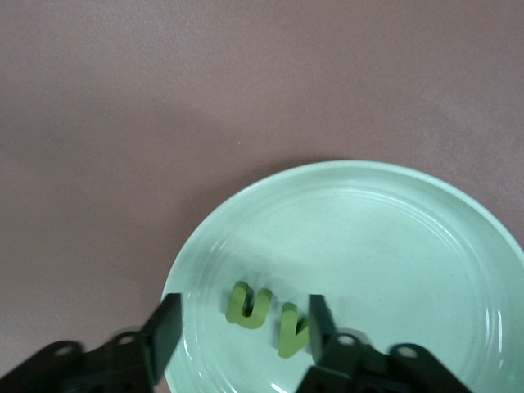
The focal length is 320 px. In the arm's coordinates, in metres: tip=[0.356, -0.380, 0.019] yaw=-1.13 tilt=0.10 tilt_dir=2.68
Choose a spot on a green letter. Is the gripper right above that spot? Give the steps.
Green letter: pixel (251, 318)
Going straight down, the gripper lands at: (249, 304)
Offset right in the image ≈ 0.002 m
Offset up in the image ≈ -0.008 m
Image right, in the arm's axes = (cos(yaw), sin(yaw)) = (cos(-1.13), sin(-1.13)) = (0.427, -0.904)
Image up, in the arm's axes = (-sin(yaw), cos(yaw)) = (0.904, 0.427)
Move = offset right · image right + offset up · image up = 0.002 · (0.427, -0.904) + (-0.008) · (0.904, 0.427) = (-0.006, -0.005) m
Target = tip + move = (0.356, -0.380) + (-0.006, -0.005) = (0.350, -0.385) m
Length of the move = √((-0.006)² + (-0.005)²) = 0.008 m
Lined up (within 0.02 m)? 0.008 < 0.02, so yes
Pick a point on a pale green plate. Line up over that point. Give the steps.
Pale green plate: pixel (412, 264)
Going straight down, the gripper lands at: (249, 304)
Offset right in the image ≈ 0.091 m
Offset up in the image ≈ 0.024 m
Image right, in the arm's axes = (cos(yaw), sin(yaw)) = (cos(-1.13), sin(-1.13)) = (0.427, -0.904)
Image up, in the arm's axes = (-sin(yaw), cos(yaw)) = (0.904, 0.427)
Move = offset right · image right + offset up · image up = 0.091 · (0.427, -0.904) + 0.024 · (0.904, 0.427) = (0.061, -0.072) m
Target = tip + move = (0.356, -0.380) + (0.061, -0.072) = (0.417, -0.452) m
Length of the move = √(0.061² + (-0.072)²) = 0.094 m
Lined up before moving (within 0.02 m)? 0.094 ≥ 0.02, so no
